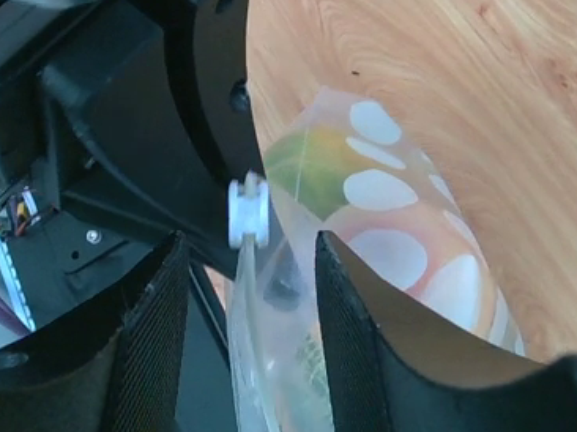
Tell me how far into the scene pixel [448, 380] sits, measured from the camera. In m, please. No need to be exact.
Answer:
Approximately 0.06 metres.
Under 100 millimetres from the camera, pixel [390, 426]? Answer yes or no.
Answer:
Yes
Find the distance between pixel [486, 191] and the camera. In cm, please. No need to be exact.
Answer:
About 39 centimetres.
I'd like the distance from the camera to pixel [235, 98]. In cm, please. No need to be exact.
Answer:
Depth: 14 centimetres.
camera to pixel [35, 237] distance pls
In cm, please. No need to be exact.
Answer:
I'd say 45 centimetres.
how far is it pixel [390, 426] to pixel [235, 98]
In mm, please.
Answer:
They're about 91 millimetres apart.
